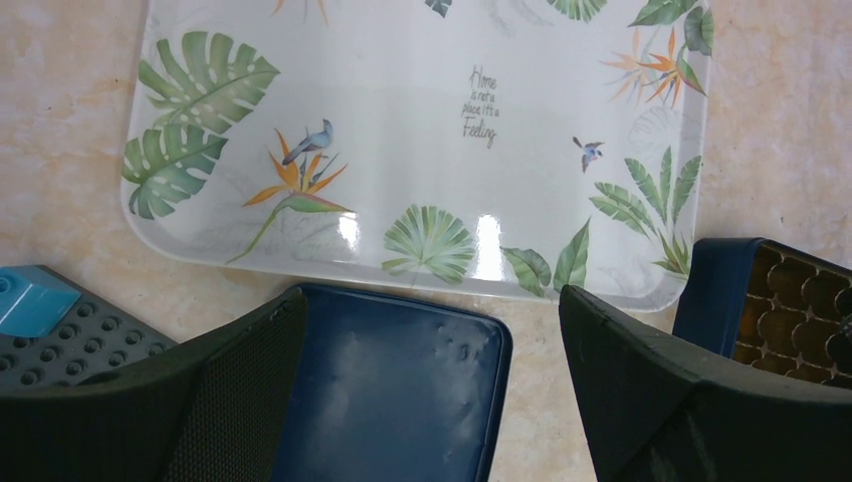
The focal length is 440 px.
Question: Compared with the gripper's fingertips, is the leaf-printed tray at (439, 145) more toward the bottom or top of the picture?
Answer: top

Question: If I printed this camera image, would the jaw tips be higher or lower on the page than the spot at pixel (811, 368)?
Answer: higher

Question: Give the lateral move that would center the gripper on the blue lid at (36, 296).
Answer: 22.5 centimetres left

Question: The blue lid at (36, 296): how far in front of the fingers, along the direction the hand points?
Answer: 5.1 centimetres

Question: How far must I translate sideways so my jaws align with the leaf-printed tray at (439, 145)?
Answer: 0.4 centimetres right

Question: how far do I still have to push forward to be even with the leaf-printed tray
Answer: 19.3 centimetres

